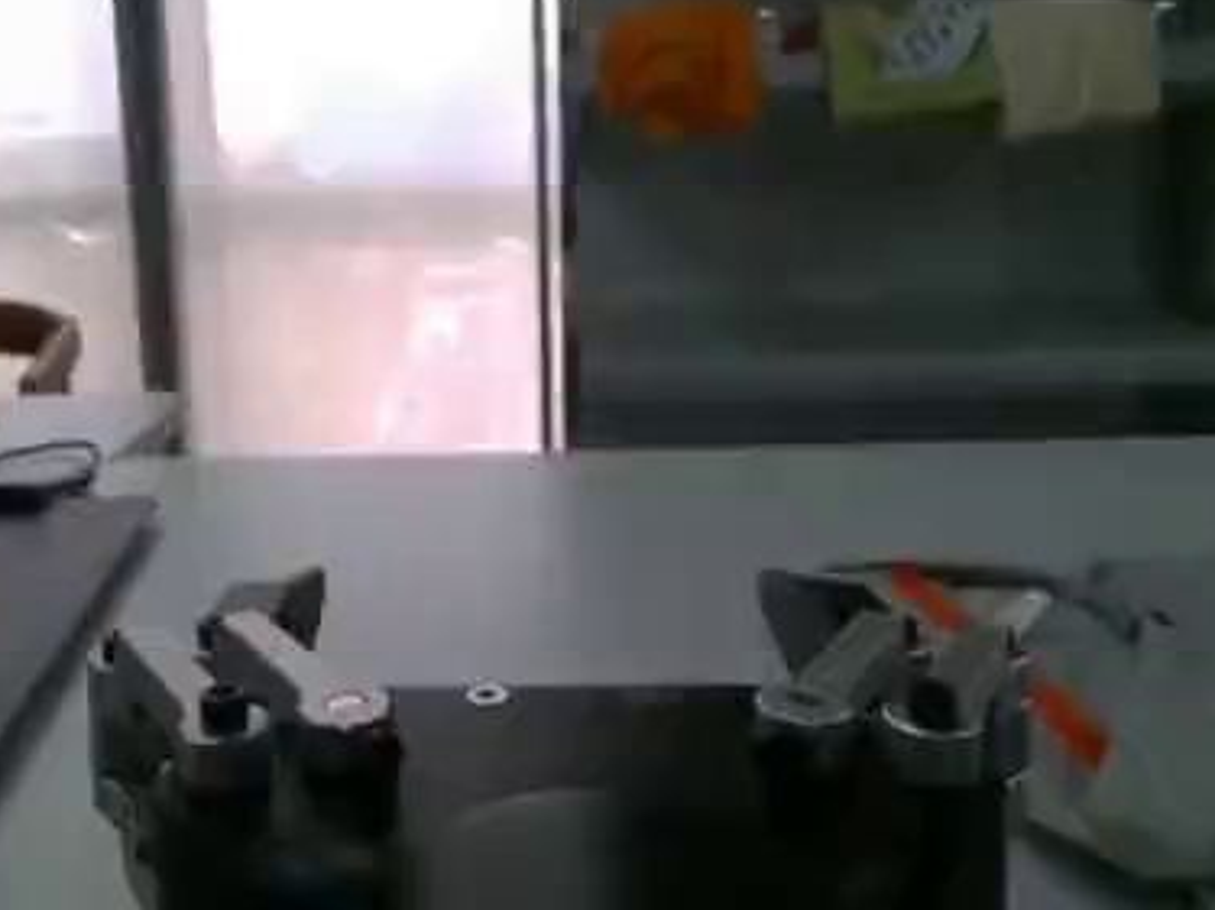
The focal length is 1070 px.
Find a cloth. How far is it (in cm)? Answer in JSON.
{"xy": [682, 72], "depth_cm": 121.4}
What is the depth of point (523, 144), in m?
1.805
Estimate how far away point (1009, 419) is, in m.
1.636
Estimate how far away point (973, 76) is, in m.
1.214
